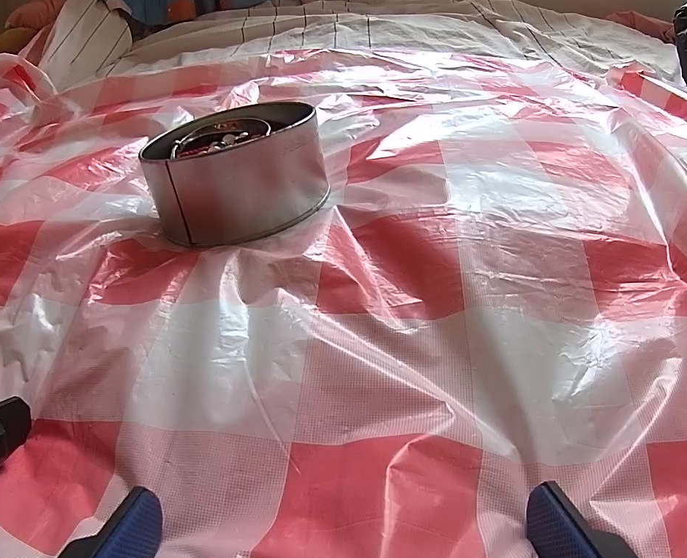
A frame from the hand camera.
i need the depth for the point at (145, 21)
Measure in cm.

77.0cm.

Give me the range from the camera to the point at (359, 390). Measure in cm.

13.3cm.

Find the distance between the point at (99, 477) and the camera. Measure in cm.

11.4cm.

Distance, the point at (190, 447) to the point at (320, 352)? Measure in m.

0.052m.

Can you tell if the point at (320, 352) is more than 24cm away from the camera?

No.

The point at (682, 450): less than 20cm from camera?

Yes.

